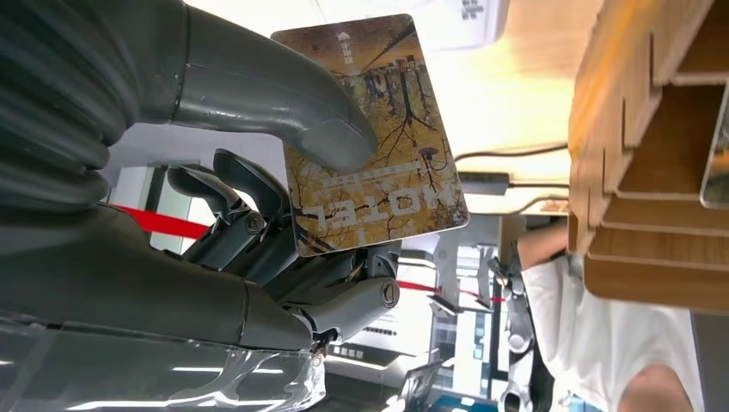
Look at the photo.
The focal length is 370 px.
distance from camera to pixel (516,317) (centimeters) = 172
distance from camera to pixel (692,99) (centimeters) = 15
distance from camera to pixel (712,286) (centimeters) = 19
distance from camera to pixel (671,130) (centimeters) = 15
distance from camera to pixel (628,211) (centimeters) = 16
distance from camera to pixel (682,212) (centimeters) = 16
